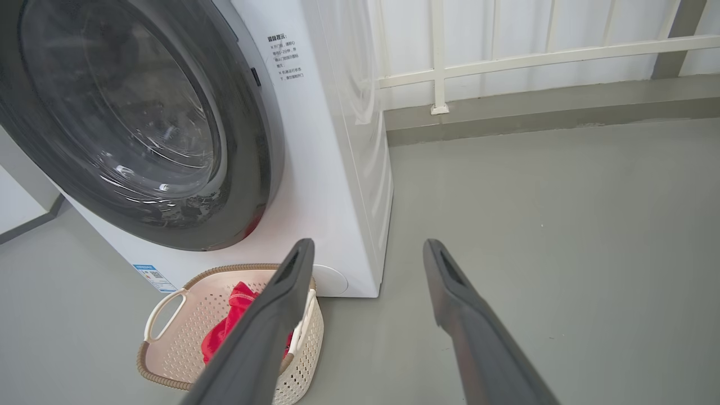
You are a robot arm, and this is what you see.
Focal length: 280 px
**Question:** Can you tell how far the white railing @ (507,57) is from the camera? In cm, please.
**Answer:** Roughly 110.9cm.

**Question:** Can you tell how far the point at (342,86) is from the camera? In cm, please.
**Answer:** Roughly 41.2cm.

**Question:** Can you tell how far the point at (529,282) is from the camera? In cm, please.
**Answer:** Roughly 55.5cm.

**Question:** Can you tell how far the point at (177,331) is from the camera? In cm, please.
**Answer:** Roughly 52.6cm.

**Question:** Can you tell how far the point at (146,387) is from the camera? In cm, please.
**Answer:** Roughly 54.4cm.

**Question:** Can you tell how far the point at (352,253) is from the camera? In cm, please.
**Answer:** Roughly 50.2cm.

